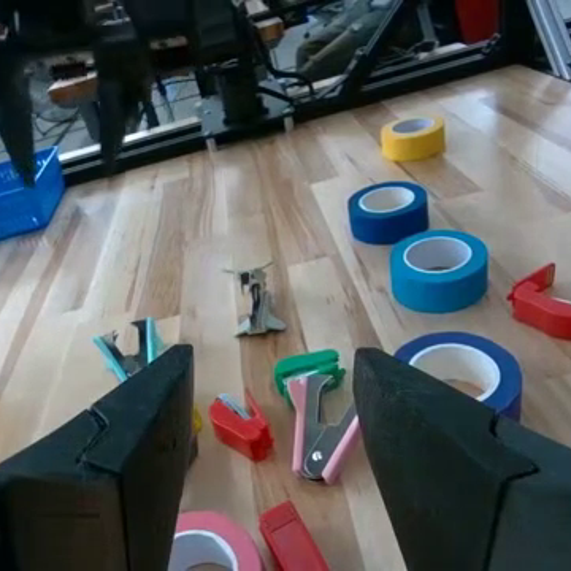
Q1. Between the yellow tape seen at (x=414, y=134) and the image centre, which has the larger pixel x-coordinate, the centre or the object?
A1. the object

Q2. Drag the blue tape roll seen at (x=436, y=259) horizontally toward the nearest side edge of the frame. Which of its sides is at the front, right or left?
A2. right

